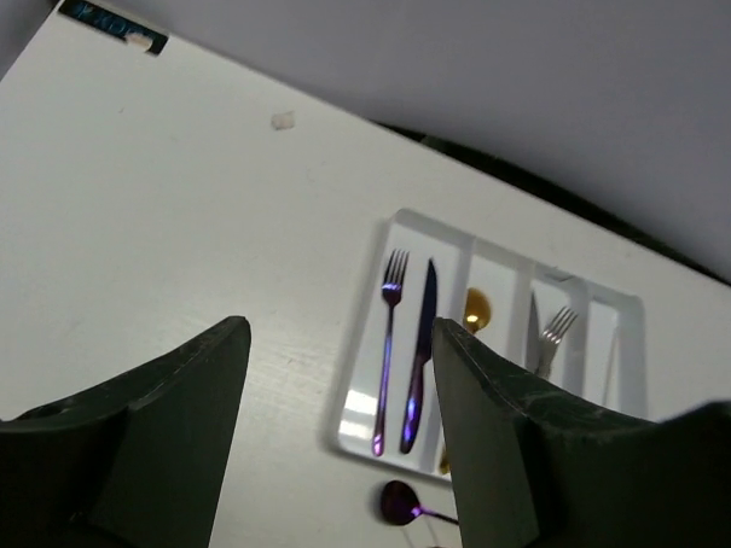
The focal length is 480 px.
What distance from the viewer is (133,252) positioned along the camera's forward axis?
1.482ft

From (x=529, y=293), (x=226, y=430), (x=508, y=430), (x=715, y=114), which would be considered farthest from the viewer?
(x=529, y=293)

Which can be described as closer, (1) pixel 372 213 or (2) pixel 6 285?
(2) pixel 6 285

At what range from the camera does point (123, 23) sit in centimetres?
52.6

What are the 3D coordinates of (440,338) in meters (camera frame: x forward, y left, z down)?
(0.137, -0.022, 0.019)

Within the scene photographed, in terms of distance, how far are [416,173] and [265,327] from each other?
0.271 meters

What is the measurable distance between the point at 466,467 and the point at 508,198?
0.569 metres

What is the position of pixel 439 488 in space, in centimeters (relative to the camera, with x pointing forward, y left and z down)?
(47.8, -7.5, 21.7)

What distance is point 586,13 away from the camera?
42.0 centimetres

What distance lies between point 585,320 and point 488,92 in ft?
0.993

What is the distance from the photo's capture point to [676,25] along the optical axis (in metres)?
0.412

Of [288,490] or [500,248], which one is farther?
[500,248]

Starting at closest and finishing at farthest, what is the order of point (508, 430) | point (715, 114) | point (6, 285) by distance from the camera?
point (508, 430)
point (6, 285)
point (715, 114)

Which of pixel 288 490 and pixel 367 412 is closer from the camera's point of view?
pixel 288 490

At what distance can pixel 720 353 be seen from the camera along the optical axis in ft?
2.208

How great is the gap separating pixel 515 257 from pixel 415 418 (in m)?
0.229

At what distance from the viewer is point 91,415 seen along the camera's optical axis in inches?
2.83

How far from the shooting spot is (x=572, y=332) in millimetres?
592

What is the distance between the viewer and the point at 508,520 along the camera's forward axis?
0.076 meters

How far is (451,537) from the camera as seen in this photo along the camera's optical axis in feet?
1.532

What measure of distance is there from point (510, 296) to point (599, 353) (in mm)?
141

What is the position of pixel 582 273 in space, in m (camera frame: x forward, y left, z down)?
(0.633, -0.289, -0.001)

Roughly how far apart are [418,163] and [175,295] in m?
0.331
